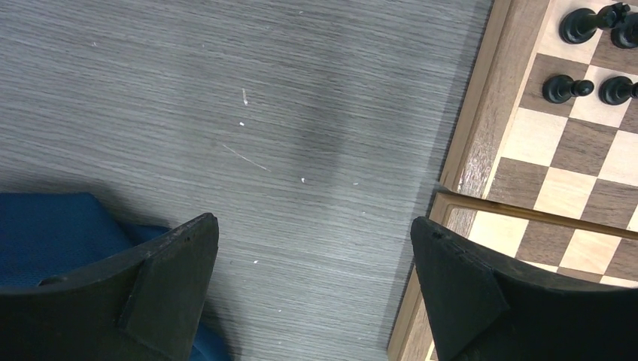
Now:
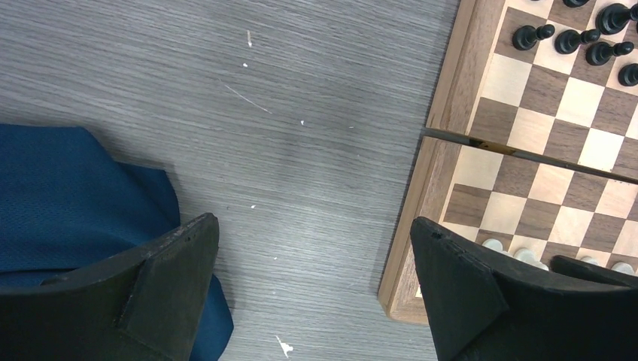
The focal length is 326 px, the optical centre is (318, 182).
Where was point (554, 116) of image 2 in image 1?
[596, 175]
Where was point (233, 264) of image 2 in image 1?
[239, 314]
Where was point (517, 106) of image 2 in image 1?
[548, 166]
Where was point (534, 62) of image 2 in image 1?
[571, 115]
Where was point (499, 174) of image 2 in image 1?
[524, 241]
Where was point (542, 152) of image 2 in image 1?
[579, 216]
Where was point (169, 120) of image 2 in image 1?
[171, 180]
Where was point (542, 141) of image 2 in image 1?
[580, 204]
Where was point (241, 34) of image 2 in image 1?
[237, 92]
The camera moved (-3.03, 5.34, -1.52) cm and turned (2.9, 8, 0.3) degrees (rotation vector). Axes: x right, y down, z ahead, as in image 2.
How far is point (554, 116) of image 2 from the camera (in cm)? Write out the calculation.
In image 1: (596, 175)
Lens distortion: small
With the camera's turn undone = (596, 175) rotated by (-2.9, -8, -0.3) degrees = (525, 190)
Shift in y = 190 - 116 = 74 px
Pixels from centre = 190 - 182 = 8 px
Depth = (focal length * move down - pixels from centre * move ahead) / shift = (326 * 5.34 - 8 * (-1.52)) / 74 = (1740.84 - (-12.16)) / 74 = 1753 / 74 = 23.7 cm
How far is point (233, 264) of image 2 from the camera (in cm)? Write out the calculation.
In image 1: (239, 314)
Lens distortion: small
With the camera's turn undone = (239, 314) rotated by (-2.9, -8, -0.3) degrees = (187, 341)
Shift in y = 341 - 264 = 77 px
Pixels from centre = 341 - 182 = 159 px
Depth = (focal length * move down - pixels from centre * move ahead) / shift = (326 * 5.34 - 159 * (-1.52)) / 77 = (1740.84 - (-241.68)) / 77 = 1982.52 / 77 = 25.7 cm
